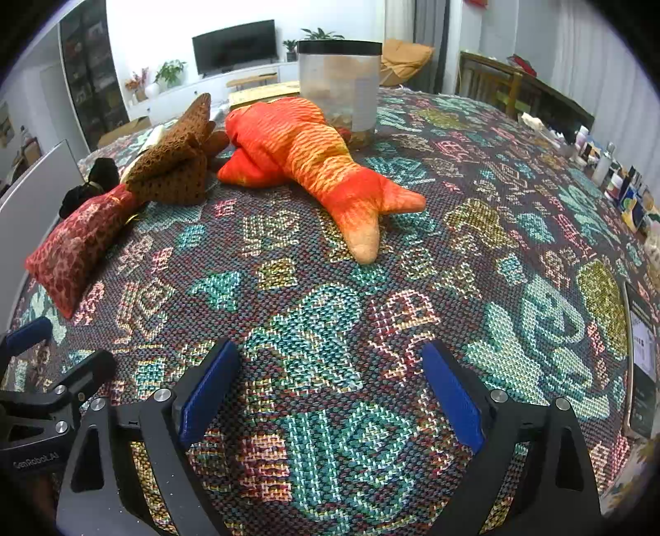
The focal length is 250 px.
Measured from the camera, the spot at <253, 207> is 18.4 centimetres away.
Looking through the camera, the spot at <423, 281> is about 13.8 centimetres away.
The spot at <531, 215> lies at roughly 18.2 centimetres from the camera.
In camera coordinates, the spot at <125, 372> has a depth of 10.4 centimetres.
